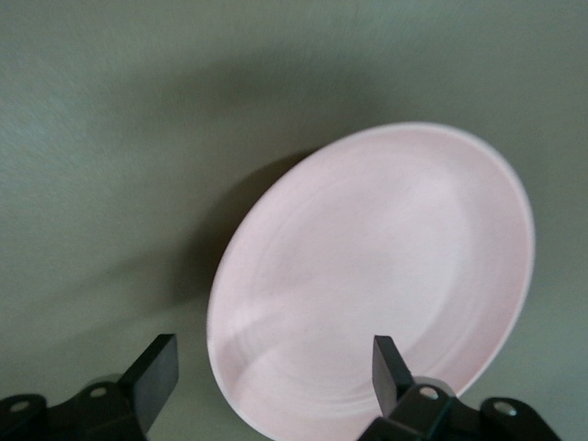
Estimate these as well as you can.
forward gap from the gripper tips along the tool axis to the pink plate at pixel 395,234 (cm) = 5.4
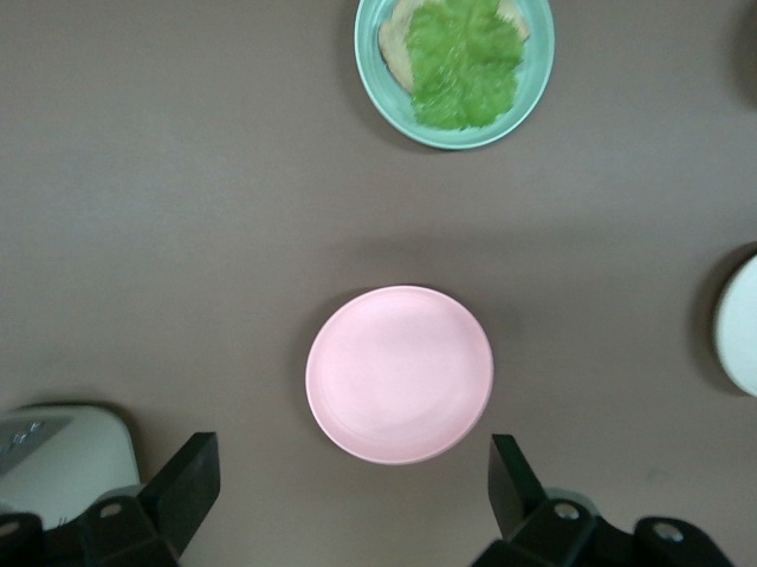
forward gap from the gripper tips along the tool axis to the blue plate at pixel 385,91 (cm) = 30.6
